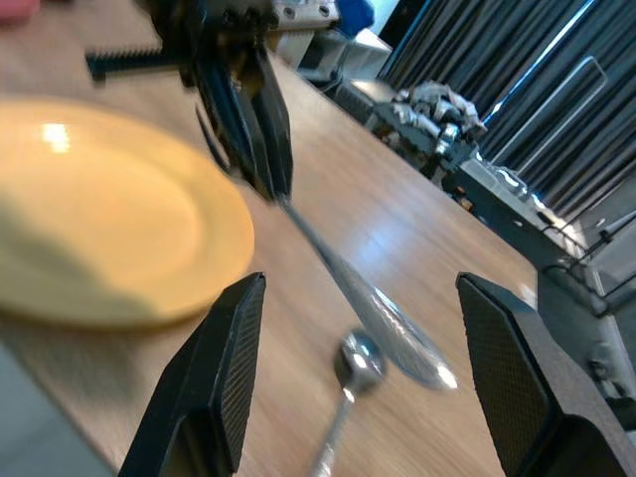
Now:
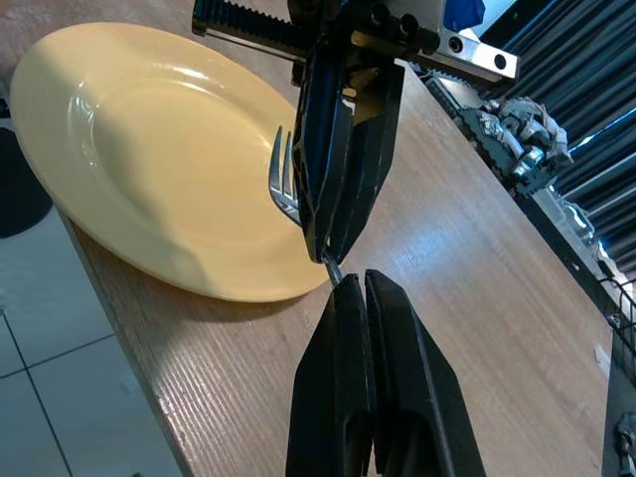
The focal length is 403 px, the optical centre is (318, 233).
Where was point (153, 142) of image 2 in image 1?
[47, 206]
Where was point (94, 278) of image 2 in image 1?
[9, 336]
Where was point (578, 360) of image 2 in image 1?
hidden
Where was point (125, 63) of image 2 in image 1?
[7, 141]
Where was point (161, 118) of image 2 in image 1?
[52, 183]
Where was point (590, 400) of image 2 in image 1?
hidden
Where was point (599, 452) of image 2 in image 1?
hidden
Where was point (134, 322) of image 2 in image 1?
[54, 364]
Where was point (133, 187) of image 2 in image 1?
[33, 249]
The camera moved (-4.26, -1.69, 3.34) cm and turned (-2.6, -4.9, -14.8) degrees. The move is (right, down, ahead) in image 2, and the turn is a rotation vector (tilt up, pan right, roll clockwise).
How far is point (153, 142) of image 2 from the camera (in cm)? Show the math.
Match in image 1: (47, 206)
Lens distortion: small
Corrected for the turn = (47, 206) rotated by (2.6, 4.9, 14.8) degrees = (109, 128)
Parallax in x = 109 − 153 = -44 px
Pixels from centre = 109 − 318 = -209 px
Depth = (focal length × move right − pixels from centre × move ahead) / parallax = (403 × (-4.26) − (-209) × 3.34) / (-44) = (-1716.78 − (-698.06)) / (-44) = -1018.72 / (-44) = 23.2 cm
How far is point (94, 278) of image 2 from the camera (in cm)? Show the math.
Match in image 1: (9, 336)
Lens distortion: small
Corrected for the turn = (9, 336) rotated by (2.6, 4.9, 14.8) degrees = (49, 239)
Parallax in x = 49 − 94 = -45 px
Pixels from centre = 49 − 318 = -269 px
Depth = (focal length × move right − pixels from centre × move ahead) / parallax = (403 × (-4.26) − (-269) × 3.34) / (-45) = (-1716.78 − (-898.46)) / (-45) = -818.32 / (-45) = 18.2 cm
